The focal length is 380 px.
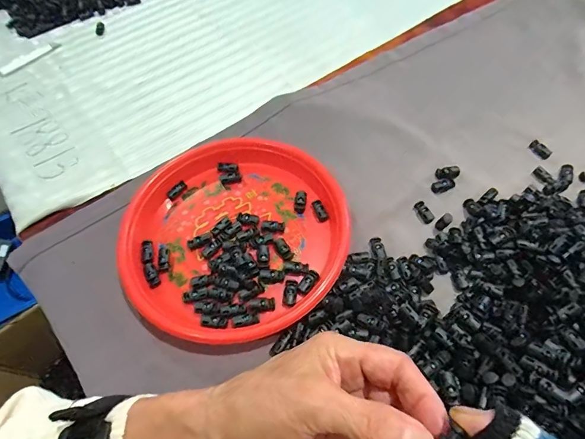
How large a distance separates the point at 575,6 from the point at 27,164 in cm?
89.2

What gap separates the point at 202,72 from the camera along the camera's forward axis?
0.623 metres

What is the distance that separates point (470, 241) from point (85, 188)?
1.591 feet

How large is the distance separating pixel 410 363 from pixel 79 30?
0.810 m

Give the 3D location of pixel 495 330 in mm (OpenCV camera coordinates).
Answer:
(187, 102, 349)

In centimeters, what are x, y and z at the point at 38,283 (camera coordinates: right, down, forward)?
(-31.5, 7.9, 46.9)

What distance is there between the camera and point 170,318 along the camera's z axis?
386mm

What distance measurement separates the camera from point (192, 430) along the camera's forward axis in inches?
7.56

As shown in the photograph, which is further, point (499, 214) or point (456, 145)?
point (456, 145)

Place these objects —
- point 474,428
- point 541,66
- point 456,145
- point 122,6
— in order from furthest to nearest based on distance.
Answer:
point 122,6, point 541,66, point 456,145, point 474,428

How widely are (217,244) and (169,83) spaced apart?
0.330m

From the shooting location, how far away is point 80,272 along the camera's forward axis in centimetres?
49.3

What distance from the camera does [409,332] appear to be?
36.2 cm

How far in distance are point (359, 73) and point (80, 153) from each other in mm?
433

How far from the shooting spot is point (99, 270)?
1.655ft

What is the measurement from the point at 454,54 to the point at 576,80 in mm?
180

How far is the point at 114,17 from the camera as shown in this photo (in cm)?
71.3

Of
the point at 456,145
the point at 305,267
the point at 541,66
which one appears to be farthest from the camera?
the point at 541,66

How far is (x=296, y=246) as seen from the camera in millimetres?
437

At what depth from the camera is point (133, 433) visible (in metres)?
0.209

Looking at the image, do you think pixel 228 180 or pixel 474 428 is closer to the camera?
pixel 474 428

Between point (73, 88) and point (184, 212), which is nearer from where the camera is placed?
point (184, 212)

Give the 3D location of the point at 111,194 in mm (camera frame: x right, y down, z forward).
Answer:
(-238, -32, 494)
